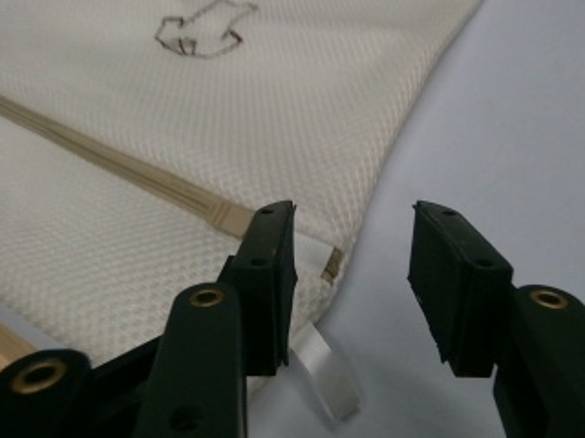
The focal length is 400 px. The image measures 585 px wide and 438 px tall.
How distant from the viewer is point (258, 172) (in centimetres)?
17.9

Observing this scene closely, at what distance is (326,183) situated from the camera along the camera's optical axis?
0.554ft

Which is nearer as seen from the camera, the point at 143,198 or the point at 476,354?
the point at 476,354

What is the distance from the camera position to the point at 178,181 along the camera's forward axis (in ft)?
0.599

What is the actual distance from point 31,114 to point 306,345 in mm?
202

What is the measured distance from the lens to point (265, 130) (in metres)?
0.195

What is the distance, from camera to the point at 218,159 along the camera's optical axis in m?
0.187

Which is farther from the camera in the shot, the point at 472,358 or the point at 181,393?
the point at 472,358

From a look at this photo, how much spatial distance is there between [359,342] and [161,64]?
193mm

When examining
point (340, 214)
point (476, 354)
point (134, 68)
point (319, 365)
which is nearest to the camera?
point (476, 354)

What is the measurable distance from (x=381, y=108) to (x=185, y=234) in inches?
4.27

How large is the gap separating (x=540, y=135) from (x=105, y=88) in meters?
0.228

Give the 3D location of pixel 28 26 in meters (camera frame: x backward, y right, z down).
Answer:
(-0.281, -0.179, -0.131)

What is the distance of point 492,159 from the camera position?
17.1 centimetres

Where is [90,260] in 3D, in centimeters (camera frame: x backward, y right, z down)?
(-16.6, -8.1, 1.7)

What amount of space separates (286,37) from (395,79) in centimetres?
7.4

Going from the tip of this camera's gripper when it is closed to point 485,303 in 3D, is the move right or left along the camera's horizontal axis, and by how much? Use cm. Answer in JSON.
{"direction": "right", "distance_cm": 1.9}

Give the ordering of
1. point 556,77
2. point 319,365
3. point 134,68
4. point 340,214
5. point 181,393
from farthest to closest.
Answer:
point 134,68
point 556,77
point 340,214
point 319,365
point 181,393

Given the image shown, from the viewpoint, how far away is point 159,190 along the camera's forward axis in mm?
183

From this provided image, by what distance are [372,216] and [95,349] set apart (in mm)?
109

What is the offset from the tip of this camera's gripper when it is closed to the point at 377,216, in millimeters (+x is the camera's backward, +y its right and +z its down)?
(-51, 19, -8)

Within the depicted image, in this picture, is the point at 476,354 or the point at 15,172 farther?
the point at 15,172

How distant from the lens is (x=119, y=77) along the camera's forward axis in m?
0.234

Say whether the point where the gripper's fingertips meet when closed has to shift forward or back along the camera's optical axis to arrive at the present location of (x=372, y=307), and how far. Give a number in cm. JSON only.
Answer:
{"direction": "forward", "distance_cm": 3.1}

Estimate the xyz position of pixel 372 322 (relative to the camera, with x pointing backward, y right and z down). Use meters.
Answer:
(-0.140, 0.028, 0.037)

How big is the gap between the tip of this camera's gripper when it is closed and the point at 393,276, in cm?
4.5

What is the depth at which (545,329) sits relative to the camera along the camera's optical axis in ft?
0.191
